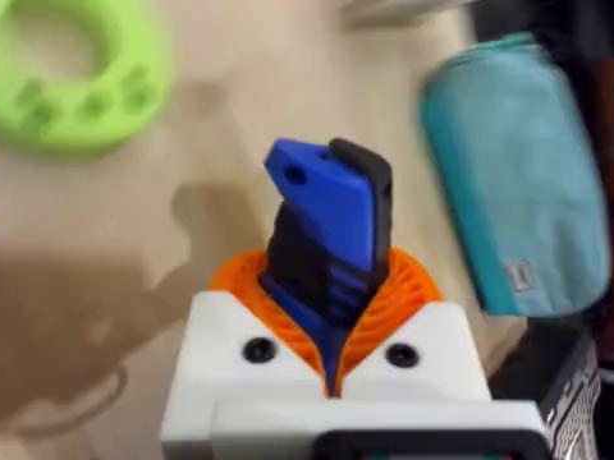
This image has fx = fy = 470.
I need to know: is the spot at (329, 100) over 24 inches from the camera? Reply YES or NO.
NO.
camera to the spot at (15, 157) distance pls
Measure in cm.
20 centimeters.
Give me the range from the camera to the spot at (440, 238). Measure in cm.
40 centimeters.
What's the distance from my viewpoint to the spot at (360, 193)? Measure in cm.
15 centimeters.
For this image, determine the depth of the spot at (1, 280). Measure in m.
0.19 meters.
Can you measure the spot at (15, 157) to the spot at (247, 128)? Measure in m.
0.12 meters.
